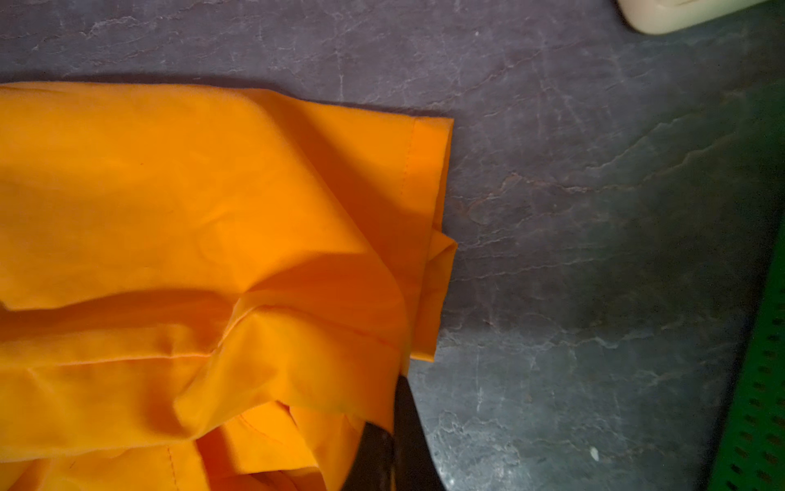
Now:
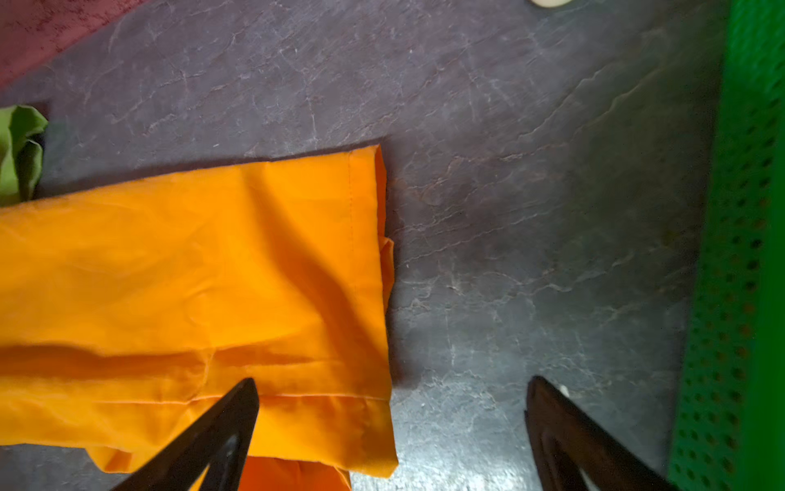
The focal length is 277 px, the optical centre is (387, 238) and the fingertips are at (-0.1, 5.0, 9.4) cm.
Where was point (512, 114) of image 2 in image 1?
[582, 141]
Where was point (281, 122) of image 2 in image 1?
[296, 74]
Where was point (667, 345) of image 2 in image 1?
[700, 419]
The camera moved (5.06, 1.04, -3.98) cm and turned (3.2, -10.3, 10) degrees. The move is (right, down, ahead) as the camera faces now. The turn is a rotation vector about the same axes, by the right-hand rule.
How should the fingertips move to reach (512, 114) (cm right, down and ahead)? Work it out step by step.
In image 1: (582, 141)
Lens distortion: small
With the camera's turn undone = (582, 141) rotated by (-3.2, 10.3, -10) degrees = (639, 104)
Shift in x = 639 - 512 = 127 px
Pixels from centre = 639 - 387 = 252 px
Depth = (focal length * move right - pixels from centre * move ahead) / shift = (277 * 5.06 - 252 * (-3.98)) / 127 = (1401.62 - (-1002.96)) / 127 = 2404.58 / 127 = 18.9 cm
Right of the camera ≈ 8.5 cm
Down from the camera ≈ -7.9 cm
From the fingertips = (right, down, depth) - fingertips = (8.5, -7.9, 18.9) - (-0.1, 5.0, 9.4) = (8.6, -12.9, 9.5) cm
Between the fingers? no
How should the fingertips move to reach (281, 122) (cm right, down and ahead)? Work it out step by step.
In image 1: (296, 74)
Lens distortion: small
With the camera's turn undone = (296, 74) rotated by (-3.2, 10.3, -10) degrees = (327, 114)
Shift in x = 327 - 281 = 46 px
Pixels from centre = 327 - 387 = -60 px
Depth = (focal length * move right - pixels from centre * move ahead) / shift = (277 * 5.06 - (-60) * (-3.98)) / 46 = (1401.62 - 238.8) / 46 = 1162.82 / 46 = 25.3 cm
Right of the camera ≈ -9.7 cm
Down from the camera ≈ -9.9 cm
From the fingertips = (right, down, depth) - fingertips = (-9.7, -9.9, 25.3) - (-0.1, 5.0, 9.4) = (-9.6, -14.9, 15.9) cm
Between the fingers? no
